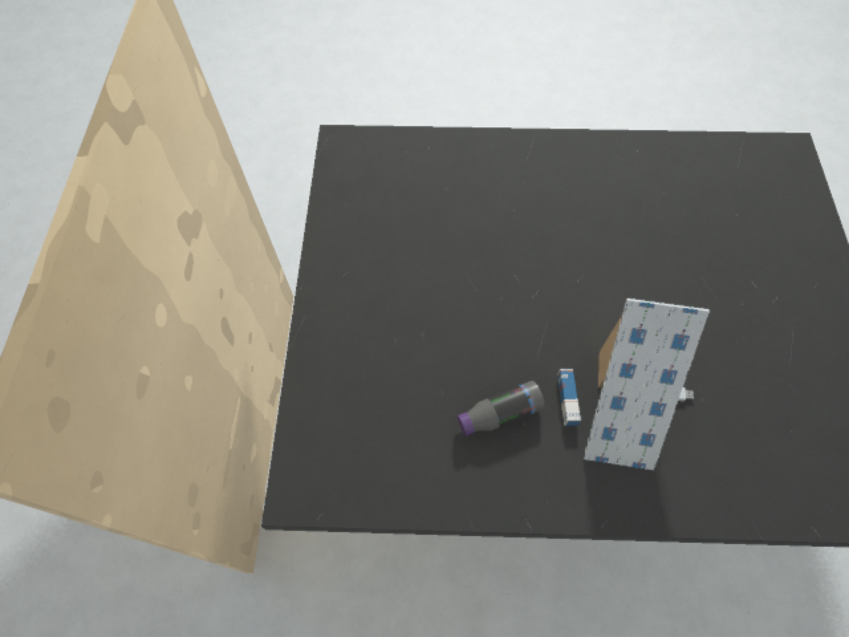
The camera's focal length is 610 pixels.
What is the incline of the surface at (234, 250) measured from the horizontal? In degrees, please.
90
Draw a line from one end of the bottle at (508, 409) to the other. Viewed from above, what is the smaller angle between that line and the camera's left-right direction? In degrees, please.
22
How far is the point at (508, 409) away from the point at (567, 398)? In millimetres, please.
91
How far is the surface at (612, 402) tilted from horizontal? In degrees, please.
55
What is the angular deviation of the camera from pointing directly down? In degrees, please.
27
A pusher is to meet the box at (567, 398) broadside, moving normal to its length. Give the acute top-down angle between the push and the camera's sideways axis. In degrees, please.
1
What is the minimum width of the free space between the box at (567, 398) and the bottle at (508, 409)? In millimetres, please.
30
